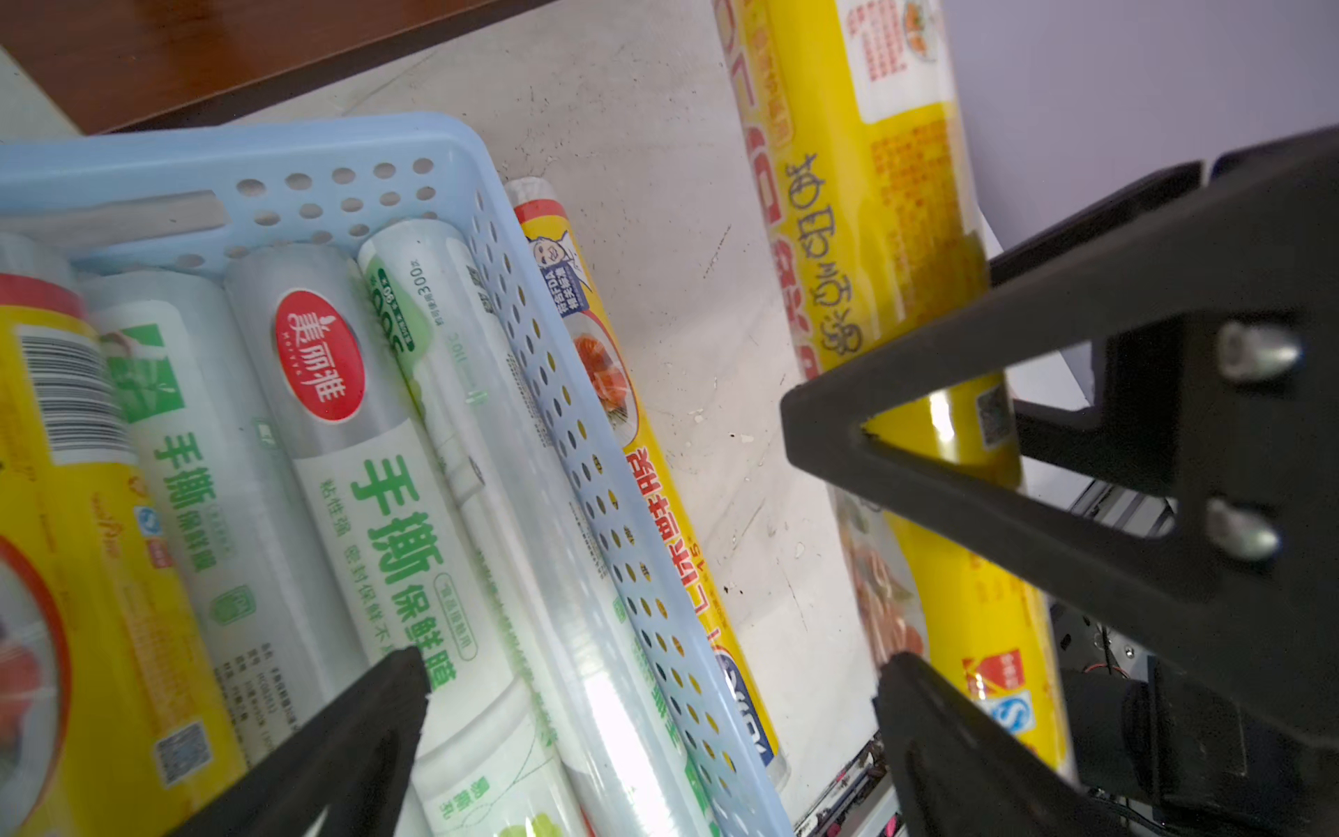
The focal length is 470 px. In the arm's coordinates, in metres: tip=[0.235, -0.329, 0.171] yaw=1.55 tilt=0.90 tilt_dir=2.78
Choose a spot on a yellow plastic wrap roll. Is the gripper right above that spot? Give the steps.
Yellow plastic wrap roll: pixel (839, 68)
Going straight down, the gripper lands at: (555, 641)
Error right in the picture: about 0.014 m
Error up in the picture: about 0.099 m
Picture right, in the arm's axes = (cos(yaw), sin(yaw)) = (cos(1.55), sin(1.55)) = (0.021, 1.000)
Picture up, in the arm's axes = (-sin(yaw), cos(yaw)) = (-1.000, 0.021)
Move = error right * picture right + error up * picture up = 0.014 * (0.021, 1.000) + 0.099 * (-1.000, 0.021) = (-0.099, 0.016) m
Target = tip + move = (0.235, -0.329) + (-0.099, 0.016) = (0.136, -0.313) m
Distance to move = sqrt((-0.099)^2 + 0.016^2) = 0.100 m
Lined up (within 0.02 m)? 0.100 >= 0.02, so no
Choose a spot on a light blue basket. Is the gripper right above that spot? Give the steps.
Light blue basket: pixel (304, 181)
Going straight down, the gripper lands at: (555, 641)
Error right in the picture: about -0.111 m
Error up in the picture: about 0.152 m
Picture right, in the arm's axes = (cos(yaw), sin(yaw)) = (cos(1.55), sin(1.55)) = (0.021, 1.000)
Picture up, in the arm's axes = (-sin(yaw), cos(yaw)) = (-1.000, 0.021)
Move = error right * picture right + error up * picture up = -0.111 * (0.021, 1.000) + 0.152 * (-1.000, 0.021) = (-0.154, -0.108) m
Target = tip + move = (0.235, -0.329) + (-0.154, -0.108) = (0.081, -0.437) m
Distance to move = sqrt((-0.154)^2 + (-0.108)^2) = 0.188 m
Lined up (within 0.02 m)? 0.188 >= 0.02, so no
